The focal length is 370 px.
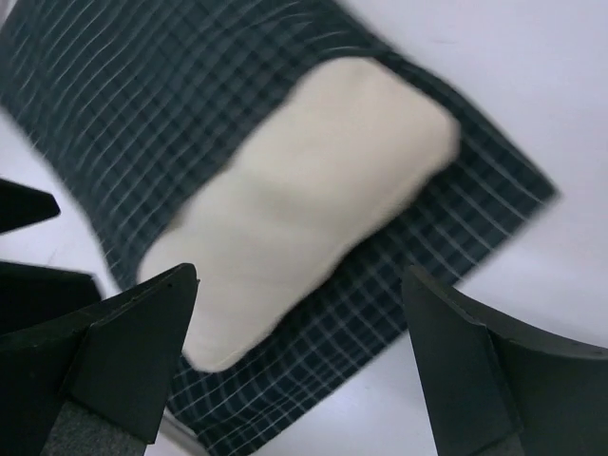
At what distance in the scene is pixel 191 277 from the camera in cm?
14.4

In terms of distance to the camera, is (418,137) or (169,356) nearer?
(169,356)

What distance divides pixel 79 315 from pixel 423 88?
30.3 cm

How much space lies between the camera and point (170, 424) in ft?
1.281

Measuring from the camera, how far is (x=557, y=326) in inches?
11.11

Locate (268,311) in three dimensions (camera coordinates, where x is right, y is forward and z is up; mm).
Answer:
(-36, 300, -69)

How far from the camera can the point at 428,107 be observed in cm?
26.2

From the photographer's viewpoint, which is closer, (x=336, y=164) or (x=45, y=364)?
(x=45, y=364)

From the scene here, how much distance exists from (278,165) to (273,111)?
0.043m

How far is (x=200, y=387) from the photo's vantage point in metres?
0.365

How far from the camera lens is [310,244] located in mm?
282

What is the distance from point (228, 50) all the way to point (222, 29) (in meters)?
0.025

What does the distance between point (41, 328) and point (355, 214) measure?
0.708 feet

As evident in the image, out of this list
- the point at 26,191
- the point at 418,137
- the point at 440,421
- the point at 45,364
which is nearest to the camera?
the point at 45,364

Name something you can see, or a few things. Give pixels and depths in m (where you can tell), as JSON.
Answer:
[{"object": "pillow", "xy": [313, 199], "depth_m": 0.272}, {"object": "pillowcase", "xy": [143, 105]}]

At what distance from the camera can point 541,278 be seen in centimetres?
28.9

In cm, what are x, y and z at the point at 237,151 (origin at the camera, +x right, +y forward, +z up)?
(-5.9, 29.2, 5.8)

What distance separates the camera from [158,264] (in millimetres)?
313
